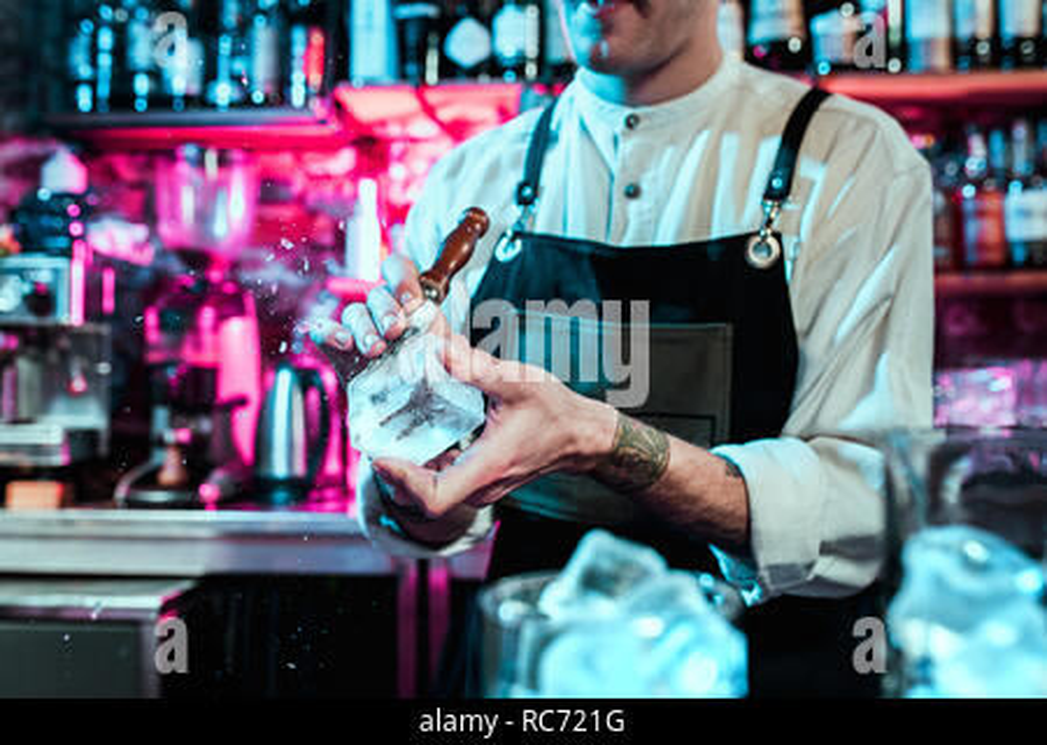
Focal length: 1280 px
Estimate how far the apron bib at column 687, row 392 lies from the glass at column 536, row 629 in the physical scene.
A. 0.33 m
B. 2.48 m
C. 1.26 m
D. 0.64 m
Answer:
D. 0.64 m
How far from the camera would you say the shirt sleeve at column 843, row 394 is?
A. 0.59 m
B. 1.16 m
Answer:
B. 1.16 m
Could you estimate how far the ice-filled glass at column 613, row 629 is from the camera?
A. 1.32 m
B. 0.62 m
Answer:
B. 0.62 m
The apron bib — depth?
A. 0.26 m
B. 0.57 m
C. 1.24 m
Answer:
C. 1.24 m
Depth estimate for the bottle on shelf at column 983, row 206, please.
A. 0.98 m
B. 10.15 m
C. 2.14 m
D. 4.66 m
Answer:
C. 2.14 m
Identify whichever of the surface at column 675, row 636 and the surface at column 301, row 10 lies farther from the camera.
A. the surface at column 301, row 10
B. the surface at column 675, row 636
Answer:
A. the surface at column 301, row 10
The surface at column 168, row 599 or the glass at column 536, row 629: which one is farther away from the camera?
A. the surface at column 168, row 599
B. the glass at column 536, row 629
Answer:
A. the surface at column 168, row 599
